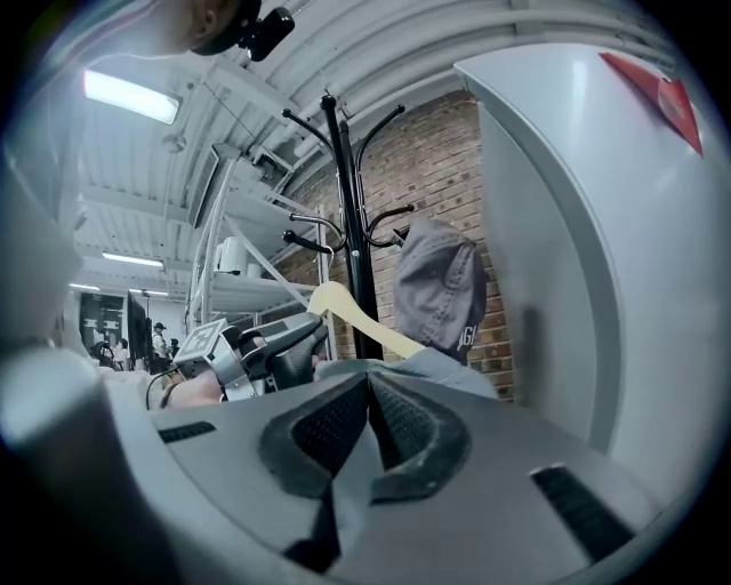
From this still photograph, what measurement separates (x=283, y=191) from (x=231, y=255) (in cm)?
122.2

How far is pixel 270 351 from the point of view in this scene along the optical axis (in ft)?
0.585

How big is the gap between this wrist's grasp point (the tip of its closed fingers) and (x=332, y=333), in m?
0.851

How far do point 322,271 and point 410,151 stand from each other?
879 millimetres

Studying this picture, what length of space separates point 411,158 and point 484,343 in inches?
39.76

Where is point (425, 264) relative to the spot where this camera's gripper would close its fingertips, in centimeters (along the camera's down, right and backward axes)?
(-8.2, 8.0, -9.9)

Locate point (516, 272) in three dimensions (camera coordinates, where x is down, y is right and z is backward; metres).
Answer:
(-0.032, 0.311, -0.291)

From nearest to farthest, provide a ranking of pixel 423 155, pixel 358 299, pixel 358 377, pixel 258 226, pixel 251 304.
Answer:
pixel 358 377
pixel 358 299
pixel 423 155
pixel 258 226
pixel 251 304

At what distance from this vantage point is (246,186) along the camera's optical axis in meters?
0.681

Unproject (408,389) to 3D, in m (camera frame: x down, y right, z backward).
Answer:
(0.053, 0.022, -0.082)

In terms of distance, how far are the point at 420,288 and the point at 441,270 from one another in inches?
1.34

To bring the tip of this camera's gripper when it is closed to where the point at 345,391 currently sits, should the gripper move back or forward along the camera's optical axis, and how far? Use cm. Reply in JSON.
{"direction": "back", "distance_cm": 2.6}

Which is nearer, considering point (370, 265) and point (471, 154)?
point (370, 265)

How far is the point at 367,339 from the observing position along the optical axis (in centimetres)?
32.3

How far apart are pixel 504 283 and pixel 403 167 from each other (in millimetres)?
819

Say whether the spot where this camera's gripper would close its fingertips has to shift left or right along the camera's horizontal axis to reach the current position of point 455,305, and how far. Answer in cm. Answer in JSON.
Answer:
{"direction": "right", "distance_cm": 11.6}

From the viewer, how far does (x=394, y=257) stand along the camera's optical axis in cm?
84.5

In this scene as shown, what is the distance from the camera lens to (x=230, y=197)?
2.190 feet

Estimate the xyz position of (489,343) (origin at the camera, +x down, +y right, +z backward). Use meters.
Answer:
(0.217, 0.481, -0.576)

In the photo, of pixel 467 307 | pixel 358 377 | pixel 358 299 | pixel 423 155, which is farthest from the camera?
pixel 423 155

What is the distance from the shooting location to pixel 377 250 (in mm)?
906

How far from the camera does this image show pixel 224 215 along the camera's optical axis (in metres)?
0.564

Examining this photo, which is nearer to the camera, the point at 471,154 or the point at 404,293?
the point at 404,293

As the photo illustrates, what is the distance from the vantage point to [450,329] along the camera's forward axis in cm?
19.6

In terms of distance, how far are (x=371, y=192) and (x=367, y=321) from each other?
0.961 m

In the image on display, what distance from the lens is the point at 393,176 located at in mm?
890
